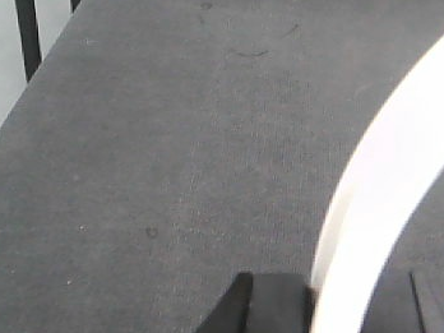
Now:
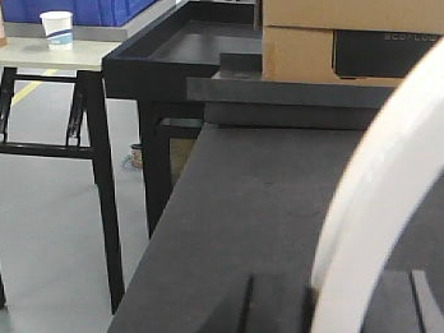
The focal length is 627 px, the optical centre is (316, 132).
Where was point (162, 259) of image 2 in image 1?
[52, 91]
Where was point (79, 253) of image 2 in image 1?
out of view
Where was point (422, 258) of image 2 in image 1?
hidden
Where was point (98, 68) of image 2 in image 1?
out of view
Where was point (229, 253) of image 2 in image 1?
[143, 93]
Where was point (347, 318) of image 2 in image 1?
moved
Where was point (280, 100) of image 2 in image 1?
out of view
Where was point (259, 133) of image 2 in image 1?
out of view
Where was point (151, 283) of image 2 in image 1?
[32, 123]
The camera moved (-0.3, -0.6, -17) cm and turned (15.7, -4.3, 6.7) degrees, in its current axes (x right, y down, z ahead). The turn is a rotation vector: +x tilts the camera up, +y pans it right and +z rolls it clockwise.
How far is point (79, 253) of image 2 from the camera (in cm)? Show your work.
Match in image 1: out of view, so can't triangulate
Estimated depth ≈ 186.5 cm
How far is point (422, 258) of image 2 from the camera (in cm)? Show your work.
Match in image 1: hidden, so can't triangulate
Estimated depth ≈ 70.5 cm
